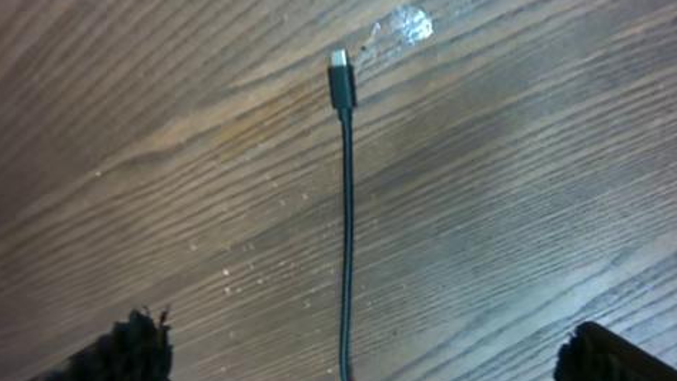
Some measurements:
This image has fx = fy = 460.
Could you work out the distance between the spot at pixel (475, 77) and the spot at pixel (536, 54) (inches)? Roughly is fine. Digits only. 1
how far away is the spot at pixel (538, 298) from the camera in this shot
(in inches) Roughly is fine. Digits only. 9
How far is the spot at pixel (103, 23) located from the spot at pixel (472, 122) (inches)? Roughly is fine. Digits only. 8
